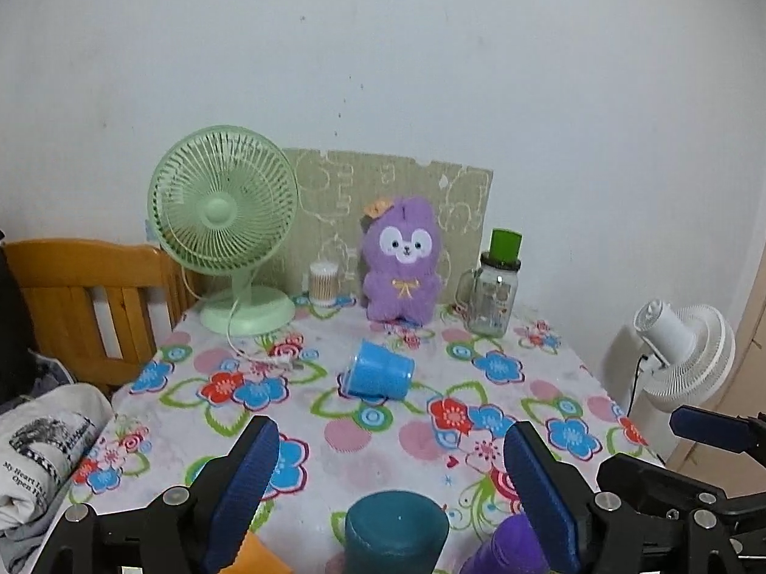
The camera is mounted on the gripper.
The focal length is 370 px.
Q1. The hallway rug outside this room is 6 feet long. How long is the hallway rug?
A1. 6 feet

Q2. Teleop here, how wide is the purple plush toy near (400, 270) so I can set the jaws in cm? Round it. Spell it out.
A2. Thirteen centimetres.

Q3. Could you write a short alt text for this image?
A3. Black gripper fingers in front of a flower-patterned table with cups, a plush toy and a fan.

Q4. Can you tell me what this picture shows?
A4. A robot gripper reaches toward a table with a flowery cover, holding colorful cups, a plush toy, a glass jar and a green fan, with a white fan off to the right.

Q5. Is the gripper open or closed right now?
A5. It looks open.

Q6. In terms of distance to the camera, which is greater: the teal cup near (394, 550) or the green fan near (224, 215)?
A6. The green fan.

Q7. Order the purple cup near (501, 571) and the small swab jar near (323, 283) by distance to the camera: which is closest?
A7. The purple cup.

